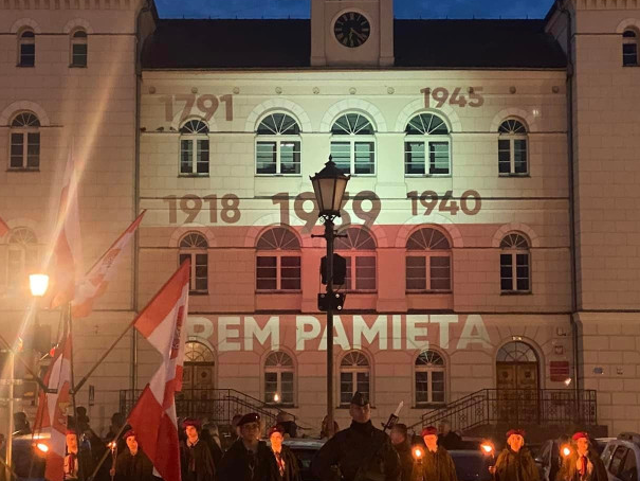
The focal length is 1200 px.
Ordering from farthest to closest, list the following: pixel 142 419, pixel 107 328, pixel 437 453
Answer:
1. pixel 107 328
2. pixel 437 453
3. pixel 142 419

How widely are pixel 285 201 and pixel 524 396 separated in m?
8.50

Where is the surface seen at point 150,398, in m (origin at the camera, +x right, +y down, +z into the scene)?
(-1.78, 1.66, 12.60)

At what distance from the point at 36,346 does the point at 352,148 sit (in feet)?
52.0

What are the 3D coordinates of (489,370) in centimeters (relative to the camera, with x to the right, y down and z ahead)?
(466, 357, 3333)

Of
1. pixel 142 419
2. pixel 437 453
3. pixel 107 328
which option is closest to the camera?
pixel 142 419

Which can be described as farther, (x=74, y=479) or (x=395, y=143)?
(x=395, y=143)

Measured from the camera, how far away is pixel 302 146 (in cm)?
3365

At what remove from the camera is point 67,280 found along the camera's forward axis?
47.3 ft

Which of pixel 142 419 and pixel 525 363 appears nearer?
pixel 142 419

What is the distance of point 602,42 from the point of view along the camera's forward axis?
3371 cm

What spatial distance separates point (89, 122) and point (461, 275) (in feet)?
36.7

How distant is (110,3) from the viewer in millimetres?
33291

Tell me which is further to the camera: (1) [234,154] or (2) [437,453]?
(1) [234,154]

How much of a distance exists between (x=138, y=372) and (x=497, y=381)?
390 inches

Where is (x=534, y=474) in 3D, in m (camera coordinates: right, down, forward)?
(2.80, 3.04, 15.84)

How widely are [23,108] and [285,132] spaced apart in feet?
24.1

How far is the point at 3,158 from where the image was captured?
3303 cm

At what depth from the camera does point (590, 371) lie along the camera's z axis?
32838 mm

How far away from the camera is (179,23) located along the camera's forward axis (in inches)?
1482

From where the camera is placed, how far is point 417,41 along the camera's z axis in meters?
36.2

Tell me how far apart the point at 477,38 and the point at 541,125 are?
4.03 metres

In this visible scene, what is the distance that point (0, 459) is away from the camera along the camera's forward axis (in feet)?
45.8
